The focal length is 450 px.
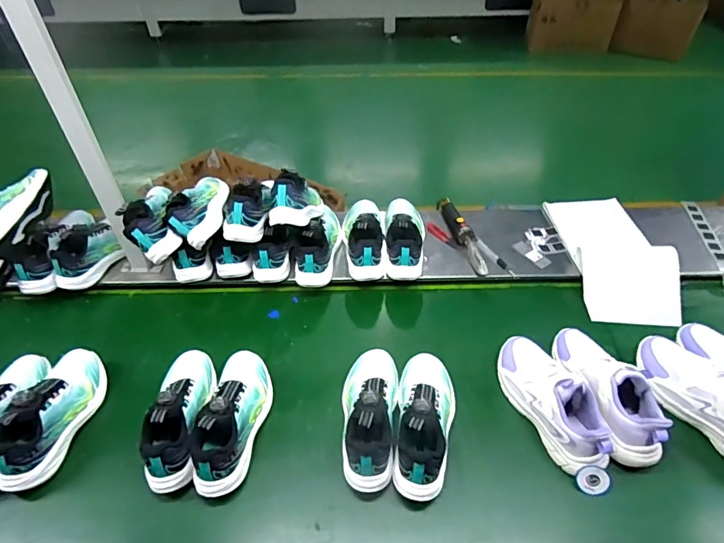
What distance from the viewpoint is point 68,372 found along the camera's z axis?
0.787 m

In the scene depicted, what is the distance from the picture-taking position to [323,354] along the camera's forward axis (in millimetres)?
887

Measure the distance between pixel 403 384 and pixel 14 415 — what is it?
0.611m

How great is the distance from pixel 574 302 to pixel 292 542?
689mm

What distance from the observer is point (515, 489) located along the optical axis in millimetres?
687

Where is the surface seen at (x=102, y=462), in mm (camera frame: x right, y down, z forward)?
(-449, 332, 780)

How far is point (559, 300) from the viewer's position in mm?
934

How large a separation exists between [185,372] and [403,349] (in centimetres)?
40.1

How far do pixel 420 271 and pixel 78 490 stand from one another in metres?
0.730

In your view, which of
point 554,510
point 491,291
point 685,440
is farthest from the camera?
point 491,291

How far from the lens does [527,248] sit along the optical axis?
3.430 ft

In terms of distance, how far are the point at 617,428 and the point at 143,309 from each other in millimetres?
993

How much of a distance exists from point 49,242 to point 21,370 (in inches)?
11.29

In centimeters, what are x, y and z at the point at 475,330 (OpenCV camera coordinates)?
(22.5, 11.7, 89.5)

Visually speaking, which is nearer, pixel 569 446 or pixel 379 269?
pixel 569 446

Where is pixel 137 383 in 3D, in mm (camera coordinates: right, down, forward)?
(-433, 216, 869)

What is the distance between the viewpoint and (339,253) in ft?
3.378

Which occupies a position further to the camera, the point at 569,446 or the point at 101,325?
the point at 101,325

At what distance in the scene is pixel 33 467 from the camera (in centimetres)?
69.3

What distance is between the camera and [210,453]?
660 millimetres

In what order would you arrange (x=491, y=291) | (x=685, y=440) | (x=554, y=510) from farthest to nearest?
(x=491, y=291) > (x=685, y=440) > (x=554, y=510)

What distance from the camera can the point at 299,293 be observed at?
1.018m
